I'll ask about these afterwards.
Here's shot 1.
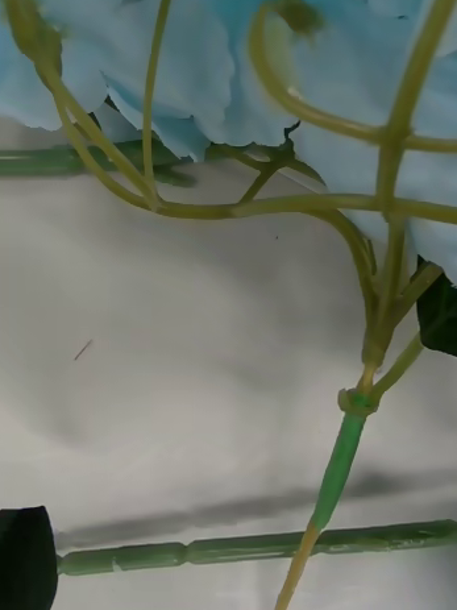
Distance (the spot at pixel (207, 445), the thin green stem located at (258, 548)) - 3.2 cm.
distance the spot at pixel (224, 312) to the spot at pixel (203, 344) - 0.9 cm.
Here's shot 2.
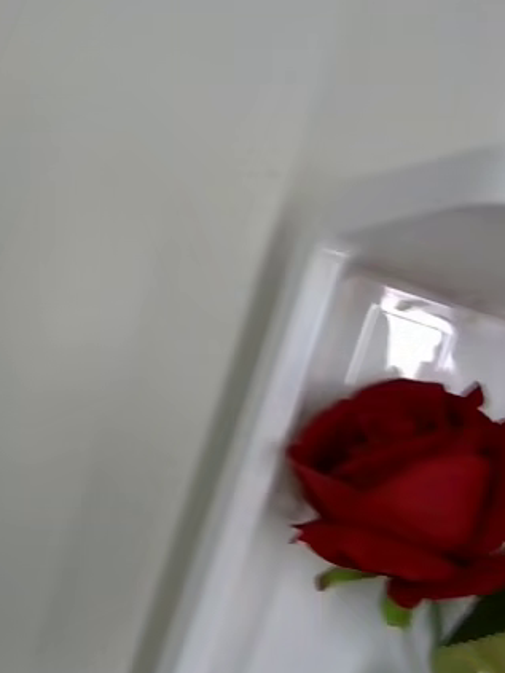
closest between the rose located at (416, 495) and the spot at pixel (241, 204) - The rose located at (416, 495).
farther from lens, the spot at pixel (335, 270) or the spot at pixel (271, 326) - The spot at pixel (271, 326).
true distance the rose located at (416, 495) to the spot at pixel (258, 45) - 18.4 cm.
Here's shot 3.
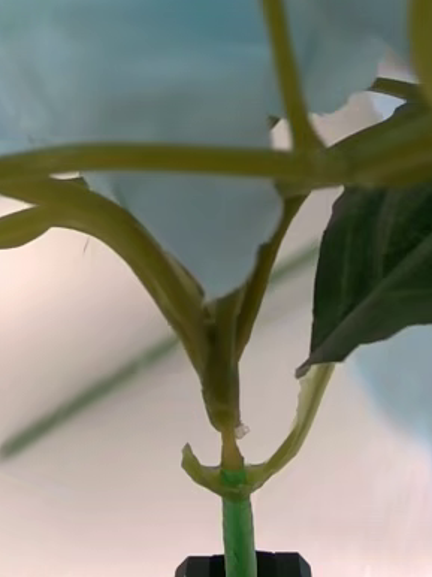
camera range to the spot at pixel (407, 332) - 21.9 cm.
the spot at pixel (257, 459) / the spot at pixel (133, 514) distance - 5.6 cm.
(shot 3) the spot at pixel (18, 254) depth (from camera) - 25.4 cm.
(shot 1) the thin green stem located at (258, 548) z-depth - 13.8 cm.
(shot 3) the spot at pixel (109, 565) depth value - 24.0 cm.
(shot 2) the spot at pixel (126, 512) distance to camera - 26.2 cm.
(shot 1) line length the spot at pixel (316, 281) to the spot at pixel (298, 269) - 0.5 cm.
